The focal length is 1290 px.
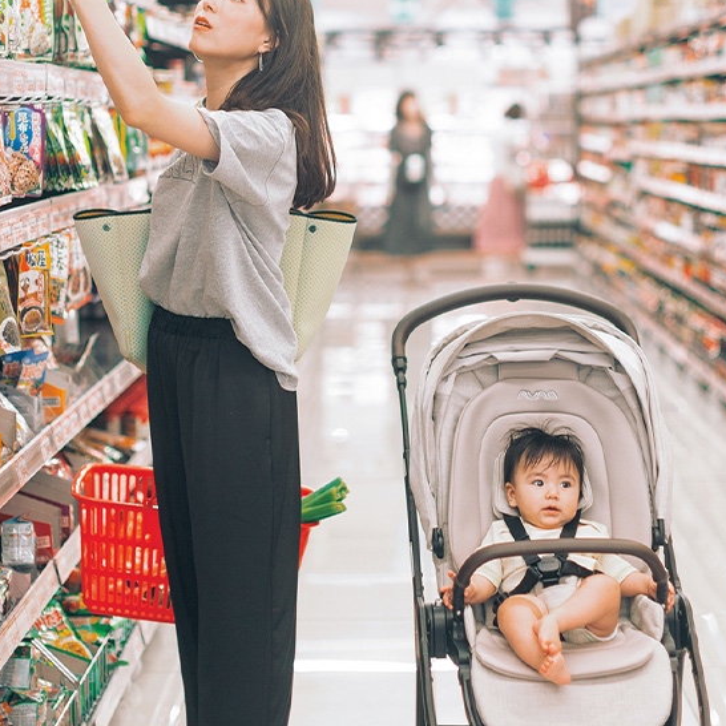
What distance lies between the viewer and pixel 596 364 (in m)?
2.72

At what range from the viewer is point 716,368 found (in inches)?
300

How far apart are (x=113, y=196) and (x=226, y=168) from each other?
4.57 feet

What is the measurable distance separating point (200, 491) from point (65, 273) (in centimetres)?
78

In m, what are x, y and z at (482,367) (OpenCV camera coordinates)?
(0.26, 0.01, 2.79)

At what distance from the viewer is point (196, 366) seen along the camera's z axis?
8.03 ft

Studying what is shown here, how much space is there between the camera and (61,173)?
302 centimetres

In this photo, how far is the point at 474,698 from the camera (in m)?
2.37

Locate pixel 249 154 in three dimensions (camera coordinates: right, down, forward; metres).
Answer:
(-0.20, -0.36, 2.27)

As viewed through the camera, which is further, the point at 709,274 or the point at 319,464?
the point at 709,274

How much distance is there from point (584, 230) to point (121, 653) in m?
11.2

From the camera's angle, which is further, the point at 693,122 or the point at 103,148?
the point at 693,122

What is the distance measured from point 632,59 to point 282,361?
32.4 feet

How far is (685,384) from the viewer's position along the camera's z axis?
8348 mm

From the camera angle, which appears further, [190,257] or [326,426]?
[326,426]

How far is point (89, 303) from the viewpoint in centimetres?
427

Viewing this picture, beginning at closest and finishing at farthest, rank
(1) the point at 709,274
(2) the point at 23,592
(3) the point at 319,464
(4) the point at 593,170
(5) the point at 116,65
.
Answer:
(5) the point at 116,65 → (2) the point at 23,592 → (3) the point at 319,464 → (1) the point at 709,274 → (4) the point at 593,170

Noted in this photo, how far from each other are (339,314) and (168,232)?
8848 mm

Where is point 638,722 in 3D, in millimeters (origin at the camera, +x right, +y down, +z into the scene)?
(496, 647, 2291)

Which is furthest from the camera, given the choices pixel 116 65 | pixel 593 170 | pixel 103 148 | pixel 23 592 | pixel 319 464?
pixel 593 170

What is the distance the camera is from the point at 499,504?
8.77 ft

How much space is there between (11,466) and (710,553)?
3.13 meters

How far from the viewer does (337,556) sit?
15.9ft
